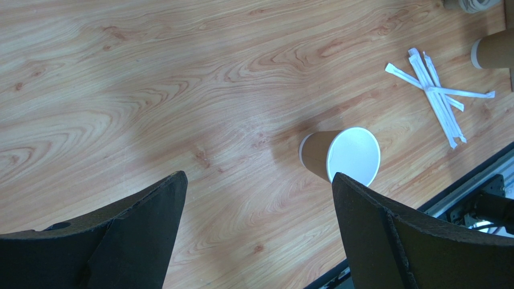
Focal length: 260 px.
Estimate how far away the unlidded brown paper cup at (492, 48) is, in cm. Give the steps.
True size: about 6.5 cm
Endpoints: (492, 34), (492, 68)
Size in the image = 68 - 34 = 34 px
Depth = focal length * true size / size in the image = 260 * 6.5 / 34 = 49.7 cm
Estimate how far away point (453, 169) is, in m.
0.57
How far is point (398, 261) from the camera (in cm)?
7.8
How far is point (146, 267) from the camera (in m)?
0.10
